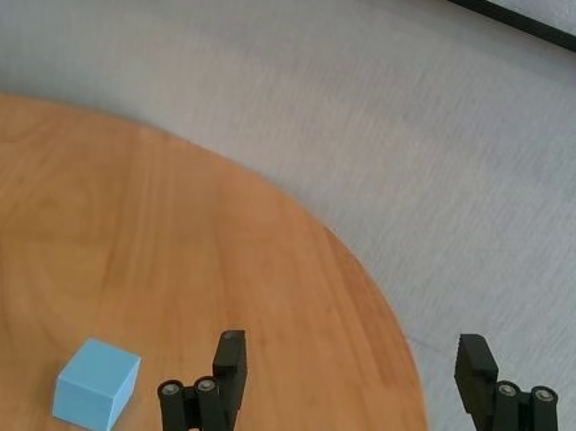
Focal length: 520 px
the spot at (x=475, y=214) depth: 0.525 m
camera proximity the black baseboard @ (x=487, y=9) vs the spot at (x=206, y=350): the spot at (x=206, y=350)
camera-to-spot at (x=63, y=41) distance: 0.602 m
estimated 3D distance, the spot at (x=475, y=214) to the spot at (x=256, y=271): 0.244 m
